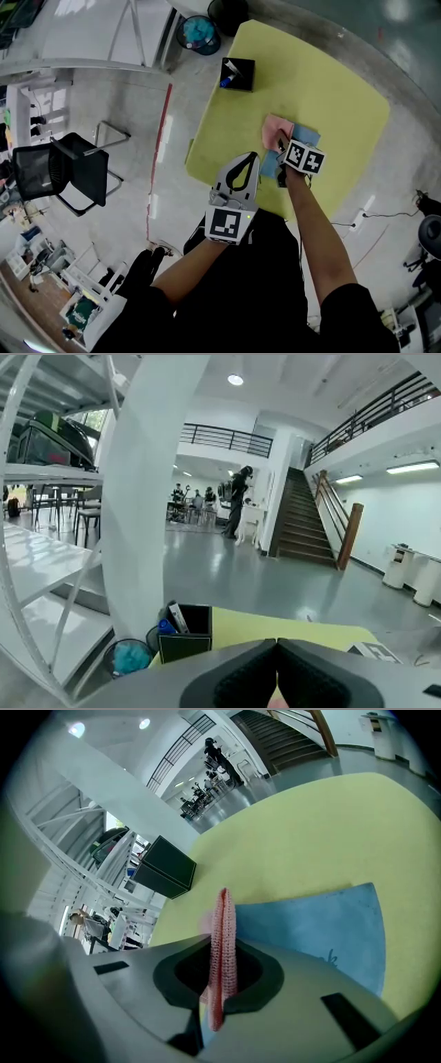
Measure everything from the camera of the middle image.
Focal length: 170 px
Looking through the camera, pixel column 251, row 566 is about 2.02 m away.
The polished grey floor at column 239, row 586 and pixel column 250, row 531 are 1.76 m apart.
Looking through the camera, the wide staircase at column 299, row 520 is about 3.17 m away.
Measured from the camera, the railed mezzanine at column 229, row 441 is 5.57 m away.
